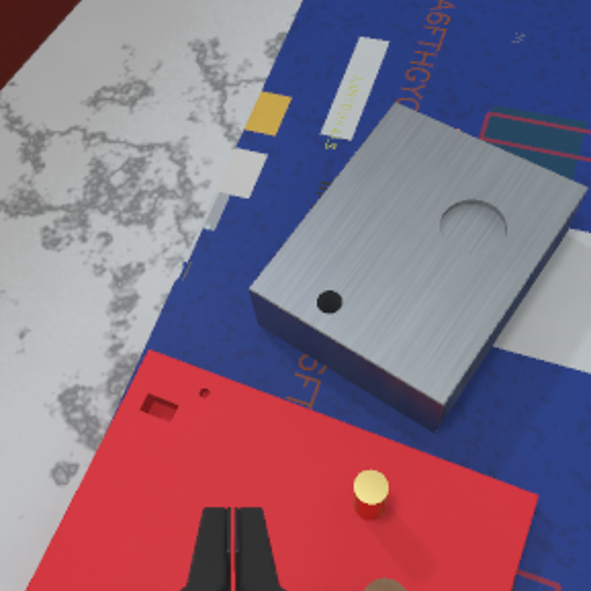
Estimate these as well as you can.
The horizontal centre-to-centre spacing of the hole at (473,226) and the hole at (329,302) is 7.0 centimeters.
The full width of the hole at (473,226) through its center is 2.7 centimeters.
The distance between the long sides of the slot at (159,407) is 0.9 centimeters.
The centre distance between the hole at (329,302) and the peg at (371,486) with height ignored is 8.1 centimeters.
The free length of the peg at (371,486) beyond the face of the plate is 3.3 centimeters.
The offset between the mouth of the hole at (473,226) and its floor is 0.3 centimeters.
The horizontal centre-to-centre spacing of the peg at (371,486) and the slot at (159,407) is 9.9 centimeters.
